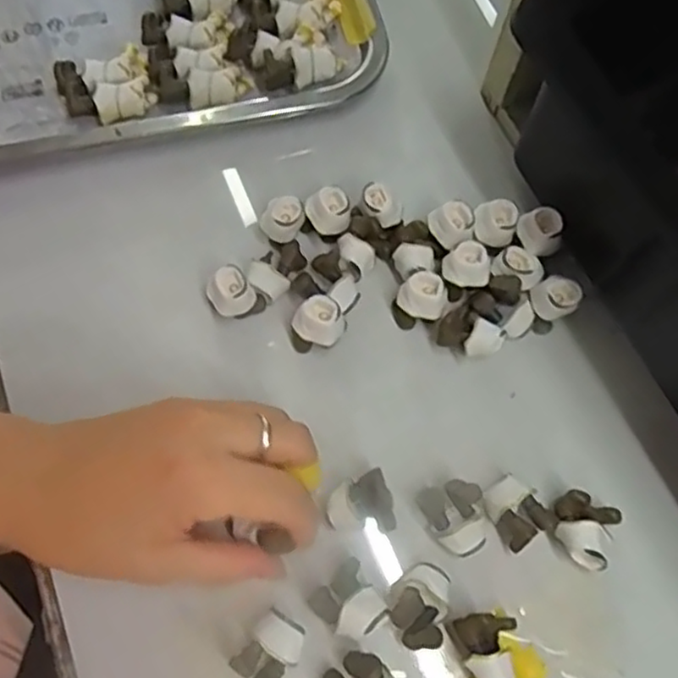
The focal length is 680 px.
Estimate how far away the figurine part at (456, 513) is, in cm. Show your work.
Edge pixels: (454, 479), (455, 556)
Actual span ≈ 3.2 cm
Span in the image = √((455 - 454)² + (556 - 479)²) = 77 px
Distance from the camera = focal length · actual span / span in the image = 680 · 3.2 / 77 = 28.3 cm
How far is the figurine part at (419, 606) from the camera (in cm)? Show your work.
Edge pixels: (419, 563), (419, 650)
Actual span ≈ 3.6 cm
Span in the image = 650 - 563 = 87 px
Distance from the camera = focal length · actual span / span in the image = 680 · 3.6 / 87 = 28.1 cm
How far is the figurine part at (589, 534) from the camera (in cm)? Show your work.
Edge pixels: (586, 492), (586, 570)
Actual span ≈ 3.3 cm
Span in the image = 570 - 492 = 78 px
Distance from the camera = focal length · actual span / span in the image = 680 · 3.3 / 78 = 28.8 cm
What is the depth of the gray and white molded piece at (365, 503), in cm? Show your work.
Edge pixels: (326, 503), (393, 503)
Actual span ≈ 2.9 cm
Span in the image = 393 - 326 = 67 px
Distance from the camera = focal length · actual span / span in the image = 680 · 2.9 / 67 = 29.4 cm
